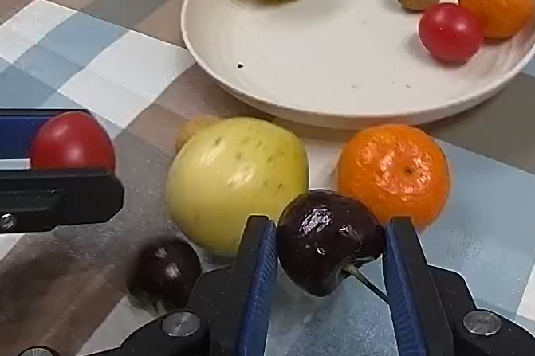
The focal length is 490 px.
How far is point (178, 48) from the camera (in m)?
0.277
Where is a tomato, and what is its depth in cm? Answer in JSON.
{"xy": [71, 141], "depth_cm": 14.6}
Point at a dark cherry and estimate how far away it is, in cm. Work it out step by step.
Pixel: (328, 251)
Edges: (296, 198), (351, 273)
Size in pixels = sqrt((351 - 296)^2 + (273 - 198)^2) = 93 px
Physical size ≈ 2.3 cm
Distance = focal length * physical size / size in pixels = 490 * 2.3 / 93 = 12.1 cm
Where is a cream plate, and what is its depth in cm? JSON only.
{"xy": [304, 80], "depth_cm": 23.6}
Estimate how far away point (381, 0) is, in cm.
27.9
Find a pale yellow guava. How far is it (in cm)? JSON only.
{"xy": [237, 184], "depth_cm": 15.0}
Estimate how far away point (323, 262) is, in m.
0.112
